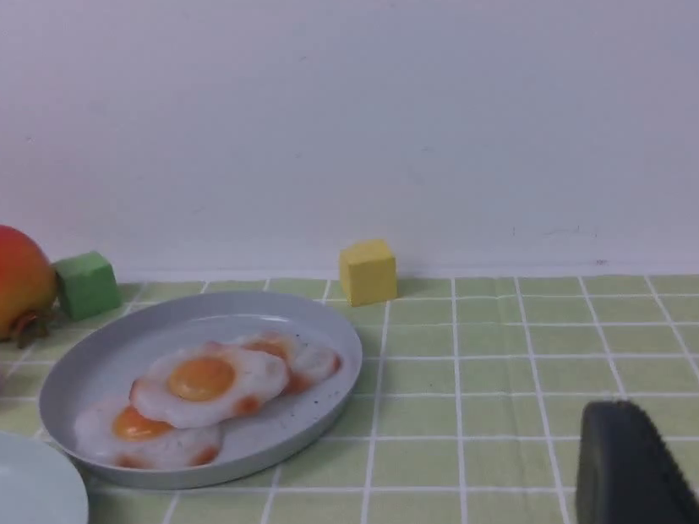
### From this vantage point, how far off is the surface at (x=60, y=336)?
around 555mm

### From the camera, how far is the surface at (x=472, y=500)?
around 374mm

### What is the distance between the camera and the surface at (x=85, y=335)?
around 554mm

